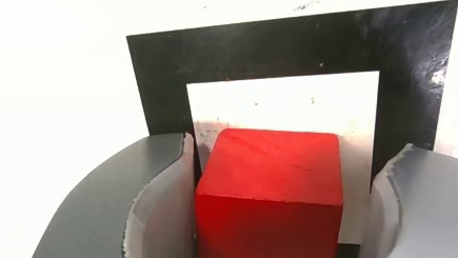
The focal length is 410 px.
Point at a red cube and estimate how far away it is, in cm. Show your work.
Position in the image: (269, 213)
Edge pixels: (195, 200), (341, 221)
Size in pixels = sqrt((341 - 195)**2 + (221 - 200)**2) = 148 px
Actual size ~ 3.9 cm
Depth = focal length * actual size / size in pixels = 410 * 3.9 / 148 = 10.8 cm
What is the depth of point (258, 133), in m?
0.141
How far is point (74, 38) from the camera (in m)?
0.143
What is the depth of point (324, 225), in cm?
10.8
